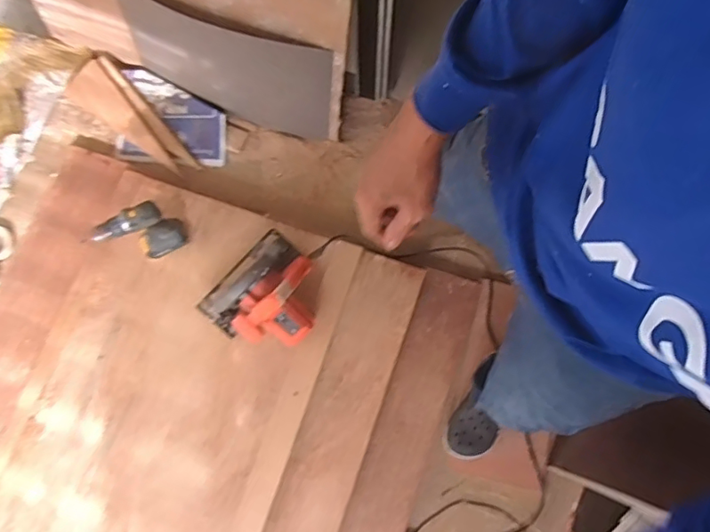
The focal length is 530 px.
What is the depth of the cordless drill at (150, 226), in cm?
130.0
